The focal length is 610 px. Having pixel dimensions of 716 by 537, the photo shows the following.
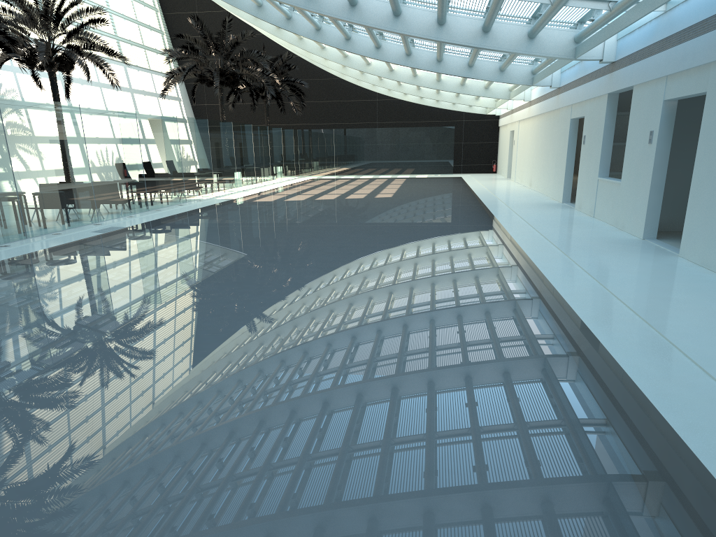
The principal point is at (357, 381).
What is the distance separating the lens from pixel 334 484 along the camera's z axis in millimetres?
3231

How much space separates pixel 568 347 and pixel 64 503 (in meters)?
4.10

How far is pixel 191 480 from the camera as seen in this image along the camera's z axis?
3298 mm

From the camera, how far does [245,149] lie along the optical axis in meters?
26.3

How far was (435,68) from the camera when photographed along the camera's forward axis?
18.6 m

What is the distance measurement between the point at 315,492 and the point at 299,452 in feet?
1.52

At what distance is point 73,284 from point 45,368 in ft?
11.8

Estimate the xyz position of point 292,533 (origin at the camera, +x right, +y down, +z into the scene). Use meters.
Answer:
(-0.30, 0.70, 2.83)

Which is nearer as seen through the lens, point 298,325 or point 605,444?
point 605,444

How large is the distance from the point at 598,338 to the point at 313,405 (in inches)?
114

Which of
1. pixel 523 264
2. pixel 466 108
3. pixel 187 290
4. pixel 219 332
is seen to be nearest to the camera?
pixel 219 332

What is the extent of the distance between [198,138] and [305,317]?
17.3m

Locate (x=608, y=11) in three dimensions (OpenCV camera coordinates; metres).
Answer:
(4.19, -6.19, 10.18)

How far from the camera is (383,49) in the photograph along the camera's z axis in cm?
1861

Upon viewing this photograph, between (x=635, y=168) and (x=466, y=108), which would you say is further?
(x=466, y=108)

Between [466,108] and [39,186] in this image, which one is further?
[466,108]

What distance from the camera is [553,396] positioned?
430 cm

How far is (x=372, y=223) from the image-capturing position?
46.7ft

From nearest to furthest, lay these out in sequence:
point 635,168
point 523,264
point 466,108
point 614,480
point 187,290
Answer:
point 614,480
point 187,290
point 523,264
point 635,168
point 466,108

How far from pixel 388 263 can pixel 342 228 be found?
450cm

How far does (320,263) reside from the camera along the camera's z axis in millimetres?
9371

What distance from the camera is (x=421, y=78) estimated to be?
79.5ft

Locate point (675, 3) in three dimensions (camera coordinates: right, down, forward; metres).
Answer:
(4.96, -5.93, 9.54)
